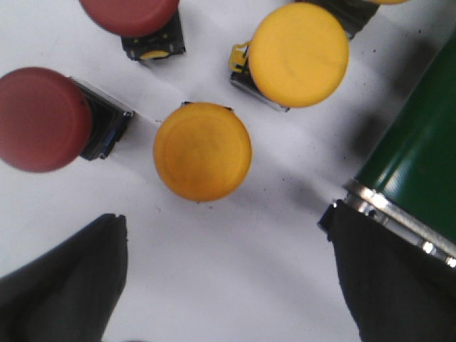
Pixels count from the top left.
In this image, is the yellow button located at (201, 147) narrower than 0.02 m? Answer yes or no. No.
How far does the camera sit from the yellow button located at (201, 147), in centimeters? Its depth is about 13.4 cm.
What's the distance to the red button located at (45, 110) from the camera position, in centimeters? About 12.9 cm.
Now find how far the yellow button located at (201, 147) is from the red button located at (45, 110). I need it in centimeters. About 5.9 cm.
